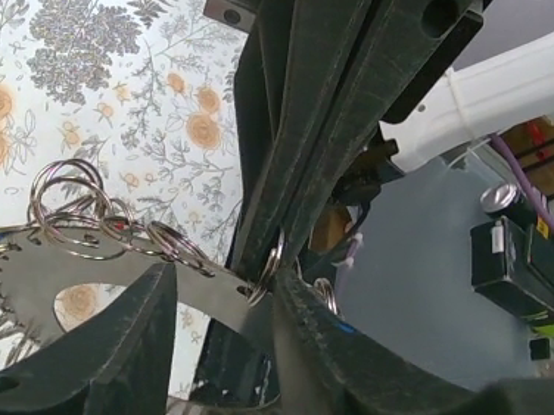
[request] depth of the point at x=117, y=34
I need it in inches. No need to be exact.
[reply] 22
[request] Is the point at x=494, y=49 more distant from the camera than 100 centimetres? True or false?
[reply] False.
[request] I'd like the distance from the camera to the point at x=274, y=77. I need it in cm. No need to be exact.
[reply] 16
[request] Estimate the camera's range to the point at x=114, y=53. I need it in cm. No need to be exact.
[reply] 54
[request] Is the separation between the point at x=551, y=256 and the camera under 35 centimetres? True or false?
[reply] False.
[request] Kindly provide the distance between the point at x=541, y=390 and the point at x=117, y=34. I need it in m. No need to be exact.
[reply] 0.57
